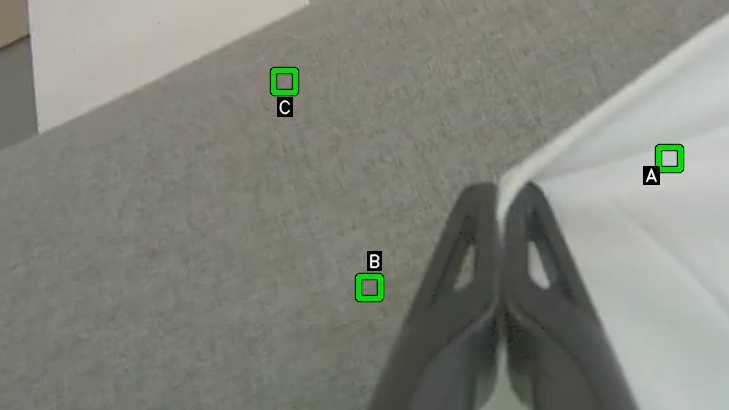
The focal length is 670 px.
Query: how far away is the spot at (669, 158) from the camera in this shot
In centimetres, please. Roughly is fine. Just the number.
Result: 13
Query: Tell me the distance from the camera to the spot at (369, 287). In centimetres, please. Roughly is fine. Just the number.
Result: 16
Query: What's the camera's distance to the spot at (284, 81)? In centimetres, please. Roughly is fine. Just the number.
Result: 19
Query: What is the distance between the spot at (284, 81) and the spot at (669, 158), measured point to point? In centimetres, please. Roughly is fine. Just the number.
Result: 11
